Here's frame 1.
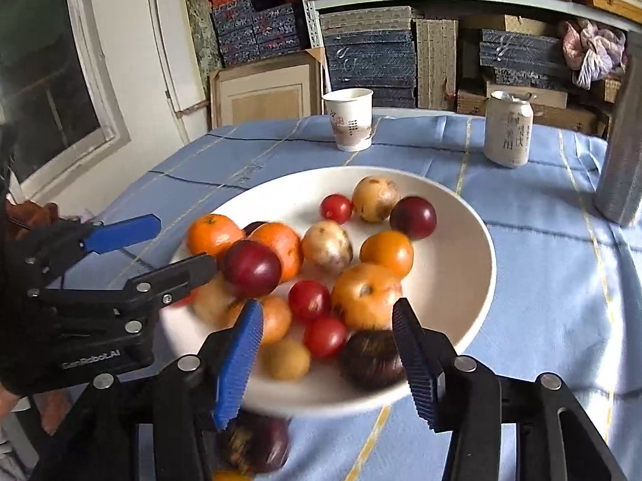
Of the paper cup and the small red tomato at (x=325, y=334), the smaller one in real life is the small red tomato.
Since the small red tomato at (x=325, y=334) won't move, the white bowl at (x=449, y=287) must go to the left in the image to meet it.
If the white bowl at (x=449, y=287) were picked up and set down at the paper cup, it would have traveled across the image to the left.
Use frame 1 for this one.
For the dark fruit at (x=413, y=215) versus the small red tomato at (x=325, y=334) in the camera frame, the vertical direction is up.
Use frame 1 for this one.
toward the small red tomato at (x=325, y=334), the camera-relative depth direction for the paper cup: closer
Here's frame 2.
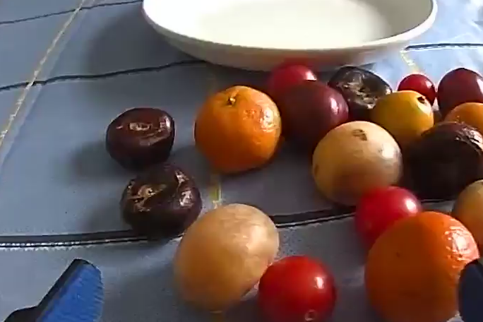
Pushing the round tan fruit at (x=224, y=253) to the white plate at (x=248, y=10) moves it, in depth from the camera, farther
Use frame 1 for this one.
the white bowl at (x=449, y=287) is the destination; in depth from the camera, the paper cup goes closer
